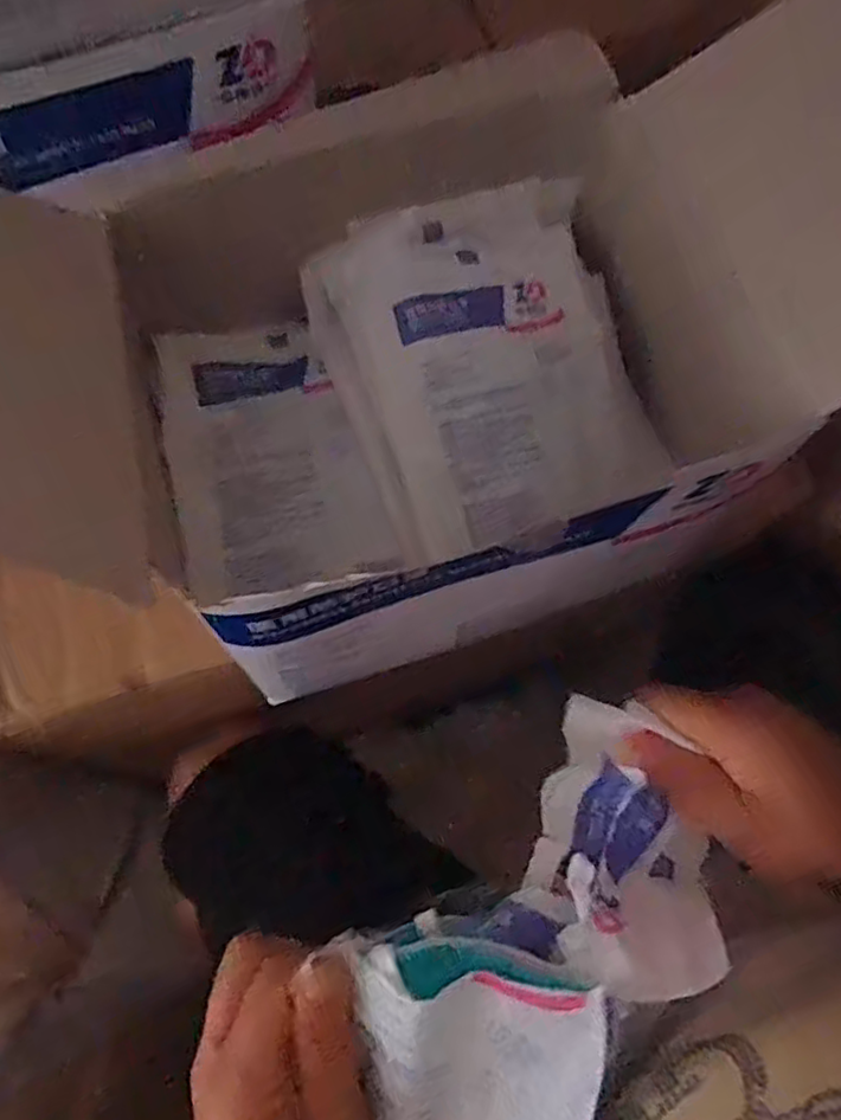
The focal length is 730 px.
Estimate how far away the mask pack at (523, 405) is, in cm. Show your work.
Edge pixels: (417, 207), (536, 533)
Real span ≈ 18.2 cm
Span in the image = sqrt((536 - 417)^2 + (533 - 207)^2) = 347 px
Depth = focal length * real span / span in the image = 730 * 18.2 / 347 = 38.3 cm
